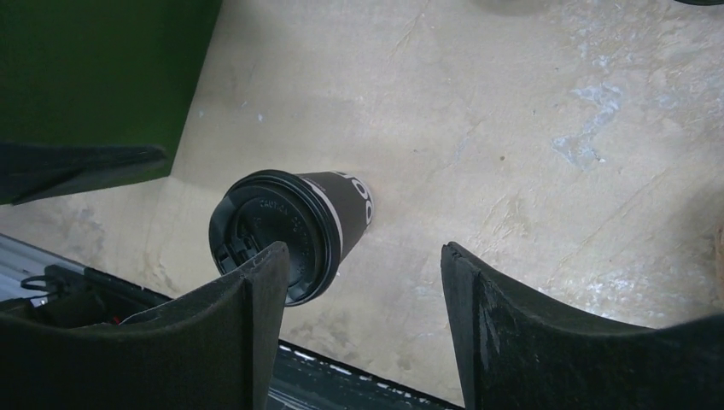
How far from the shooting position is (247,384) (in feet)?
0.319

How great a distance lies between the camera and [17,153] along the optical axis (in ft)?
0.401

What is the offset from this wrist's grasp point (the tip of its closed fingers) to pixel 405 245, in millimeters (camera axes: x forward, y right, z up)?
(178, 33, -15)

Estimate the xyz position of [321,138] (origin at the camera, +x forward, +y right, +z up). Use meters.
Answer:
(0.333, -0.043, 0.065)

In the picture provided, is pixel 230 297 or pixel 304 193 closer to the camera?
pixel 230 297

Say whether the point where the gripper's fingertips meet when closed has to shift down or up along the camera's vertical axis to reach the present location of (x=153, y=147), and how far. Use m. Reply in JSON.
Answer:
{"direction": "up", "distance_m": 0.043}

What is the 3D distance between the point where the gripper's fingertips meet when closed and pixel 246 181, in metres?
0.118

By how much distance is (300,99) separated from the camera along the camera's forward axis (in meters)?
0.332

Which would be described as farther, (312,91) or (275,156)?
(275,156)

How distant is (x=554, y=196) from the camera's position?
0.277 m

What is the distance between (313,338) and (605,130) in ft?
1.053

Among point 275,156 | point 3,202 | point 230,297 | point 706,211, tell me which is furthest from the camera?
point 275,156

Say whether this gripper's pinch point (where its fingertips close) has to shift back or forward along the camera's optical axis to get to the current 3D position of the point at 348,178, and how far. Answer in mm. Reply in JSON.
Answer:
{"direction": "forward", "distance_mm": 152}

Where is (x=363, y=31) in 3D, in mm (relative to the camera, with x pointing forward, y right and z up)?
(300, -5, 146)

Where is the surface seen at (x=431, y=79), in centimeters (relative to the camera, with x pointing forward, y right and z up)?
(28.9, 4.9, 10.3)

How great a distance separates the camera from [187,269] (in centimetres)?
43.1

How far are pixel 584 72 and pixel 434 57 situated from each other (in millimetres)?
106

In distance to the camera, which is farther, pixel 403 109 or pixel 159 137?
pixel 159 137

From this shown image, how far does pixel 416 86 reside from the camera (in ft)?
0.968

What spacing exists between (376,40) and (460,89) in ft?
0.258

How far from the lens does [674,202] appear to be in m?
0.252

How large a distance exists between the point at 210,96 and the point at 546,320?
375 mm

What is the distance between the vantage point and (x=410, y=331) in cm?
34.5

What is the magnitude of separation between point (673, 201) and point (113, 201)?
55.9 centimetres

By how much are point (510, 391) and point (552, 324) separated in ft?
0.065

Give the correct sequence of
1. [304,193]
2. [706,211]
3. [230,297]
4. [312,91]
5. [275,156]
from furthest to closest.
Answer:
[275,156] → [312,91] → [706,211] → [304,193] → [230,297]

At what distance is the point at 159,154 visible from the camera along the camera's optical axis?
0.526 feet
